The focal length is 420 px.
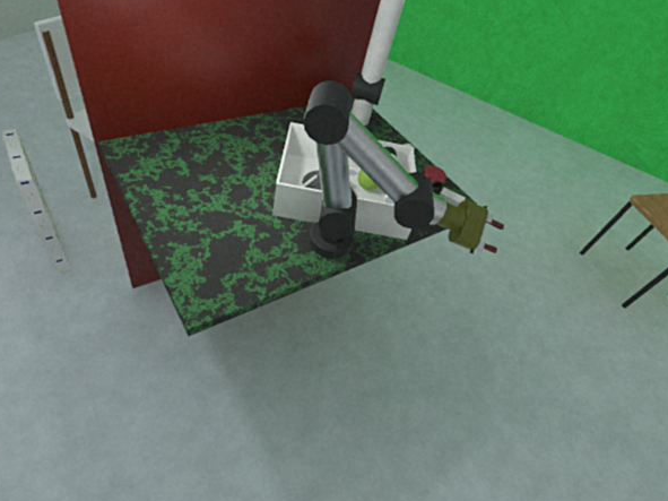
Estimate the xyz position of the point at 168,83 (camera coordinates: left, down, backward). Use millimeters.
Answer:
(498, -505, -1258)

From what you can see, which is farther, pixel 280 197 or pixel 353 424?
pixel 353 424

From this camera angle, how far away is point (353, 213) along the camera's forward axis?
106.0 centimetres

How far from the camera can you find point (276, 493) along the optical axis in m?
1.440

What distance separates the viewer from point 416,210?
3.182 feet

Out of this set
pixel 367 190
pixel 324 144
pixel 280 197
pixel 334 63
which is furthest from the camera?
pixel 334 63

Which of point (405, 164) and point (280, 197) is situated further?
point (405, 164)

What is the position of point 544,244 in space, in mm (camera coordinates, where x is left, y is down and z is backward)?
(-1275, -35, -2579)

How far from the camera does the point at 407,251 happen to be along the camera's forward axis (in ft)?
7.579

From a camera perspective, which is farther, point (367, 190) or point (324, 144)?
point (367, 190)

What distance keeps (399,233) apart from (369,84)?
1.821 feet

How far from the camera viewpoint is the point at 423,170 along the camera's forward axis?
1.446 m

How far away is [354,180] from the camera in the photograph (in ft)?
4.531

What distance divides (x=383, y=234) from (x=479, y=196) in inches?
69.24

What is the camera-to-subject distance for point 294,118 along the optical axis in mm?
1555

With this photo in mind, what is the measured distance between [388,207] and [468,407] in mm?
1078

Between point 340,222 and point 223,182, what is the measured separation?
42.5 cm

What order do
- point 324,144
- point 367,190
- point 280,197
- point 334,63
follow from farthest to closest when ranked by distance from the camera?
point 334,63 → point 367,190 → point 280,197 → point 324,144

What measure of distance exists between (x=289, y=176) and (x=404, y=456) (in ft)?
3.667

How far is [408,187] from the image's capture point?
95.9cm

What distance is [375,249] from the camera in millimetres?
1202

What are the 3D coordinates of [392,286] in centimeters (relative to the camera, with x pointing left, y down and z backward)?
(-29.5, 18.1, -212.9)

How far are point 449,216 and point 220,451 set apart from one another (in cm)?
113.8
